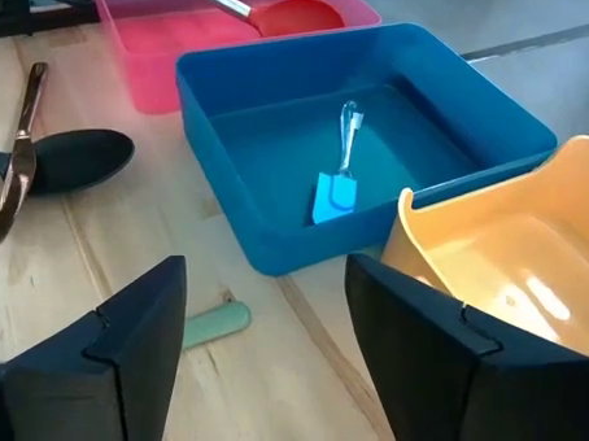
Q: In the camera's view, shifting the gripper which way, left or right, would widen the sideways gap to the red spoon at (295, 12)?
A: Left.
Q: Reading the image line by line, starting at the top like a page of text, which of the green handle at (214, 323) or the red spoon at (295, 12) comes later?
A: The green handle.
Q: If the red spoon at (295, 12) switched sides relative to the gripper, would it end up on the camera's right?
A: No.
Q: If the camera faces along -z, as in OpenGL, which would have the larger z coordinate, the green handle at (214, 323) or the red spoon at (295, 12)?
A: The green handle.
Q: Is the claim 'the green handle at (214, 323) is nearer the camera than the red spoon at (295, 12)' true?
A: Yes.
